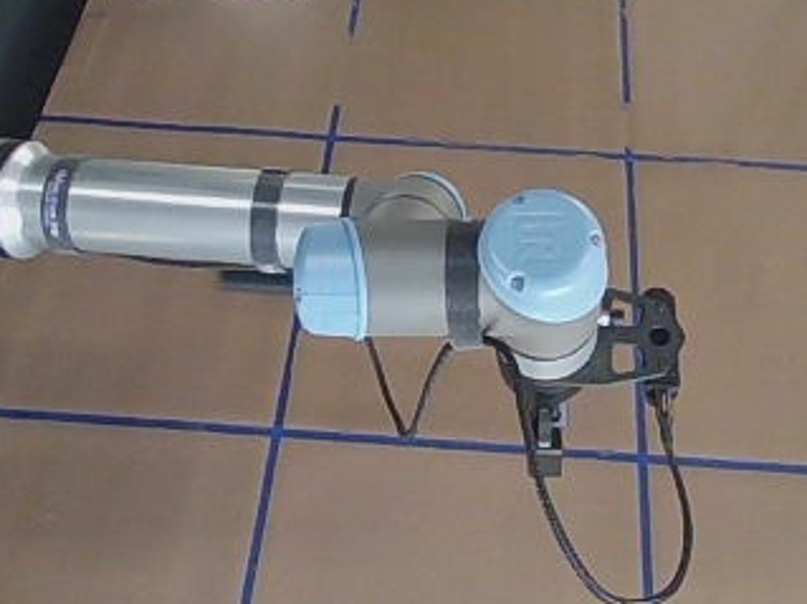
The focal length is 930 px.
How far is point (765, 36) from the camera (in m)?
1.368
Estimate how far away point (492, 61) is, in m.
1.340
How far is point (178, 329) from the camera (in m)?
1.095
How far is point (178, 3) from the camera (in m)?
1.400
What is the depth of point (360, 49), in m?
1.351
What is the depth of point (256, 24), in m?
1.376
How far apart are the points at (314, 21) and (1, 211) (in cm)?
73.0
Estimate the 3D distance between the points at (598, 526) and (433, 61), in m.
0.664
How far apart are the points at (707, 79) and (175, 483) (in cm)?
86.3
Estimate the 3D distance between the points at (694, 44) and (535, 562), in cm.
76.0
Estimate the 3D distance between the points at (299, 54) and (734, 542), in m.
0.847
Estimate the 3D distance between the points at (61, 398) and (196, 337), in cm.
15.7
